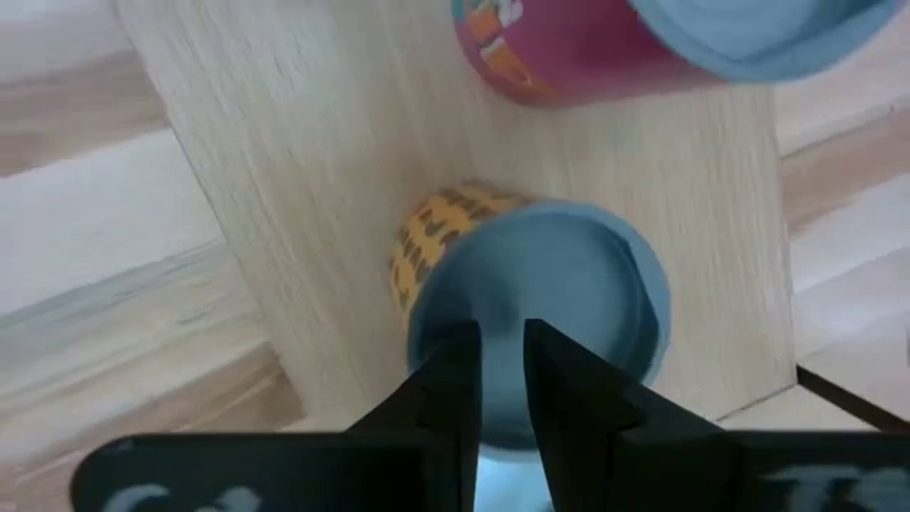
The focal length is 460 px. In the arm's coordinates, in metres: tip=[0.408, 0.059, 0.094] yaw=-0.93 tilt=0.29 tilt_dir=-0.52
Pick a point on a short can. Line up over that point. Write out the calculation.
Short can: at (569, 270)
Where the gripper would land: (493, 331)
Gap right in the image ≈ 0.019 m
Gap up in the image ≈ 0.014 m
Image right, in the arm's axes = (cos(yaw), sin(yaw)) = (cos(-0.93), sin(-0.93)) = (0.598, -0.802)
Image up, in the arm's axes = (-sin(yaw), cos(yaw)) = (0.802, 0.598)
Move = gap right × image right + gap up × image up = 0.019 × (0.598, -0.802) + 0.014 × (0.802, 0.598) = (0.023, -0.007) m
Goal = tip + move = (0.408, 0.059) + (0.023, -0.007) = (0.431, 0.052) m
Length of the move = √(0.023² + (-0.007)²) = 0.024 m
Lined up before moving (within 0.02 m)? 0.024 ≥ 0.02, so no
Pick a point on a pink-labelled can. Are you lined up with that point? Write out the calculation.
Pink-labelled can: at (597, 51)
Where the gripper would land: (493, 331)
Gap right in the image ≈ 0.012 m
Gap up in the image ≈ 0.062 m
Image right, in the arm's axes = (cos(yaw), sin(yaw)) = (cos(-0.93), sin(-0.93)) = (0.598, -0.802)
Image up, in the arm's axes = (-sin(yaw), cos(yaw)) = (0.802, 0.598)
Move = gap right × image right + gap up × image up = 0.012 × (0.598, -0.802) + 0.062 × (0.802, 0.598) = (0.057, 0.027) m
Goal = tip + move = (0.408, 0.059) + (0.057, 0.027) = (0.465, 0.086) m
Length of the move = √(0.057² + 0.027²) = 0.063 m
Lined up (within 0.02 m)? 0.063 ≥ 0.02, so no
